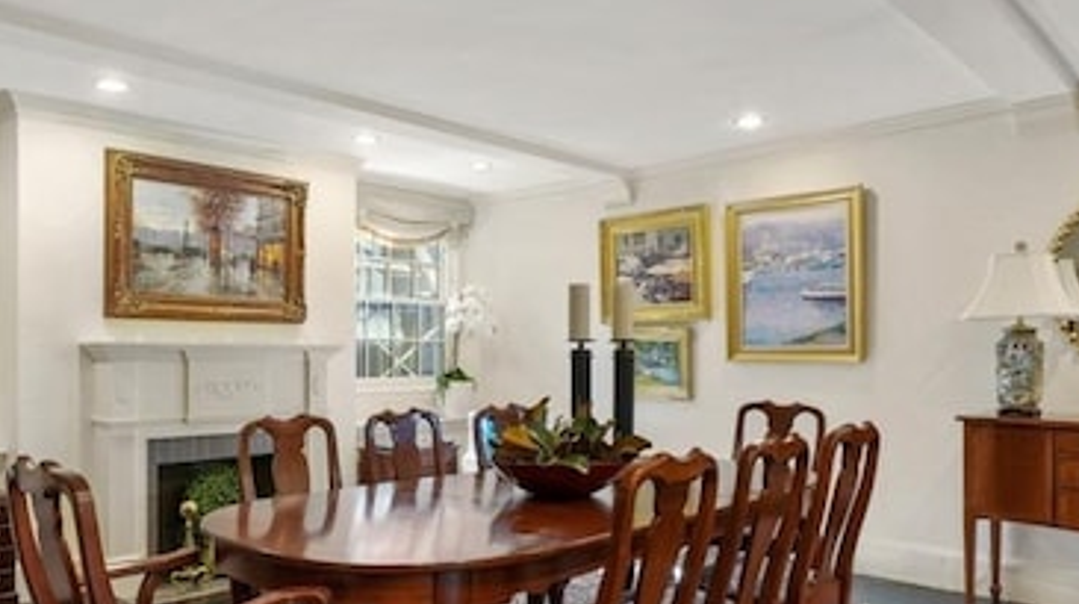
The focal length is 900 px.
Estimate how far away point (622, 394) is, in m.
3.121
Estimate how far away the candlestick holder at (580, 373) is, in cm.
309.6
